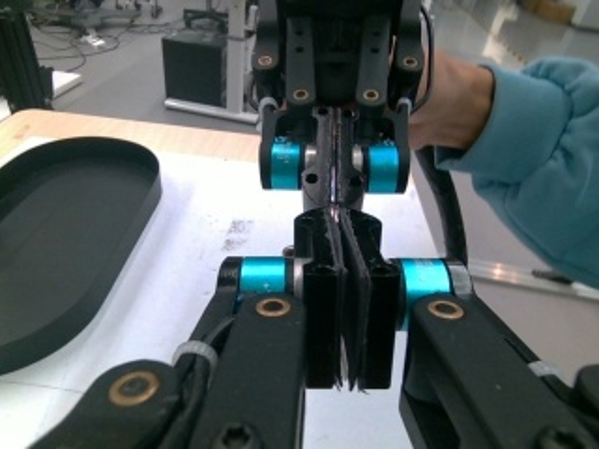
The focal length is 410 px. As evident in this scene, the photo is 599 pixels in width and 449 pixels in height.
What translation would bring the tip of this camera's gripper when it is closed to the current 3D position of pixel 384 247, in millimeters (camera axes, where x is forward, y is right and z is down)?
(324, 83, 18)

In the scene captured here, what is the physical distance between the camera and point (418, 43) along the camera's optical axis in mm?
150

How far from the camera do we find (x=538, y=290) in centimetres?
146.6

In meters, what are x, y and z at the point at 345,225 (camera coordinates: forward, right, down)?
(0.099, 0.011, 0.000)

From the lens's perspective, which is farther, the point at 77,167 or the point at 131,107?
the point at 131,107

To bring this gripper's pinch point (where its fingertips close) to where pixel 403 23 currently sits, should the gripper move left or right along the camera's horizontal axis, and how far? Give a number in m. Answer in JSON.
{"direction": "right", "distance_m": 0.031}

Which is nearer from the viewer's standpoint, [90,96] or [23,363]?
[23,363]

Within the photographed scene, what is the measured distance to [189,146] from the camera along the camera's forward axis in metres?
0.574

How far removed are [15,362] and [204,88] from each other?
1.991 metres

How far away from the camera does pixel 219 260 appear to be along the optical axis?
0.387m

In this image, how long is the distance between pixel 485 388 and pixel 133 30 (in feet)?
11.915

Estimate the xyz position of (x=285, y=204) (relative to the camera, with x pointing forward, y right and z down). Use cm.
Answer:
(47.4, -1.6, -2.3)

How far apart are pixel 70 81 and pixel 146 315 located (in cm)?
223.3

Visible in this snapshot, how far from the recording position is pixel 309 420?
276 millimetres

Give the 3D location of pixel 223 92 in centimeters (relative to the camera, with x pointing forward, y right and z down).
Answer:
(206.3, -38.7, -67.2)

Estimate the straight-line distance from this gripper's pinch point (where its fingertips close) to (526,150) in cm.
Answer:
20.5

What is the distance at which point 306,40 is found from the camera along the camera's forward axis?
0.155 meters

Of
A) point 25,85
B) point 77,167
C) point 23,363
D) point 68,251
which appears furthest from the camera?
point 25,85

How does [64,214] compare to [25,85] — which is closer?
[64,214]

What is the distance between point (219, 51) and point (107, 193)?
5.698ft

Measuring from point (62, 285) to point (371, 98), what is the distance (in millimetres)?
316

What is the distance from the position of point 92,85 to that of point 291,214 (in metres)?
2.166

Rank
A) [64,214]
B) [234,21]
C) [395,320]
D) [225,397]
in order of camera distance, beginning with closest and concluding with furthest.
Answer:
[225,397] < [395,320] < [64,214] < [234,21]

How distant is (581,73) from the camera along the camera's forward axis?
25.3 cm

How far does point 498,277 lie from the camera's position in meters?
1.487

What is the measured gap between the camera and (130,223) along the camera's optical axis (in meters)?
0.367

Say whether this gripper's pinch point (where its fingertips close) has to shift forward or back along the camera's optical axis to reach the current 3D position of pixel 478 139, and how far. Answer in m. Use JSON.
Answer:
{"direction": "forward", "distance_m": 0.139}
